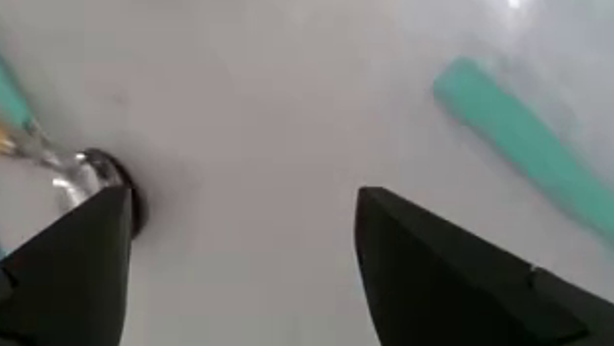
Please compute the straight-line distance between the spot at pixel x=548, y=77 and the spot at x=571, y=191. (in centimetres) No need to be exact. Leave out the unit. 5
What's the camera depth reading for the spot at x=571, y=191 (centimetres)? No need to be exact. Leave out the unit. 28
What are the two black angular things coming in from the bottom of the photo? Gripper fingers
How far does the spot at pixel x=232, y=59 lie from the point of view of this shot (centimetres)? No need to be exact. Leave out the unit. 30
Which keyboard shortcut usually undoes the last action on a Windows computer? Ctrl+Z
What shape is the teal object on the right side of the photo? It is a long, straight bar with a blunt end.
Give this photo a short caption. Blurry wrist-camera view of a pale surface
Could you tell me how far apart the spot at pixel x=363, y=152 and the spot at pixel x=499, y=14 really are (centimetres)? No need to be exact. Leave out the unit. 8
